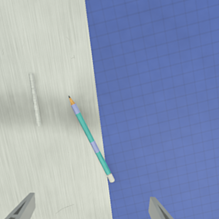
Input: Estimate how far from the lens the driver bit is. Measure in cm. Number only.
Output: 25.8
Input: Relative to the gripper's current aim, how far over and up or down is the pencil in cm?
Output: left by 0.4, then up by 0.2
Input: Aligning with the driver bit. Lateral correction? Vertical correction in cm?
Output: left by 7.7, then up by 5.7
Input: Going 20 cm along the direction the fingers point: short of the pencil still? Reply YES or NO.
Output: NO
